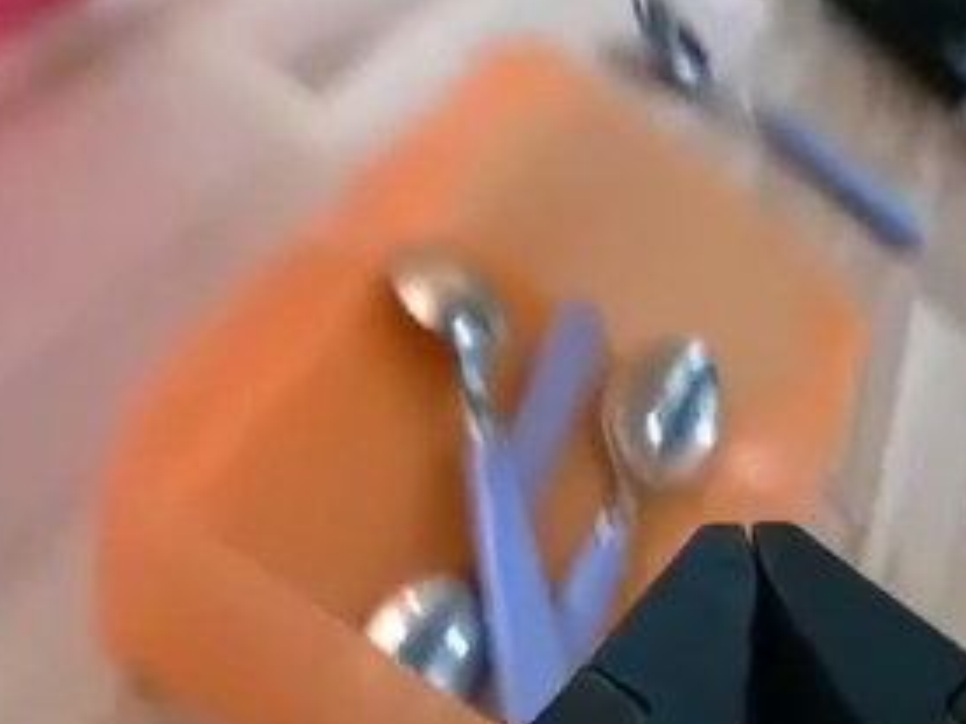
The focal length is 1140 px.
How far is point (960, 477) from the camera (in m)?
0.42
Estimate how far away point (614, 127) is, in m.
0.32
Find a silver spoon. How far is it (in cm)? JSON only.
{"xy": [845, 180], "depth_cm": 49.3}
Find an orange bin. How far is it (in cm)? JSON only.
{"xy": [285, 508], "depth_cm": 26.3}
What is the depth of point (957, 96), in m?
0.62
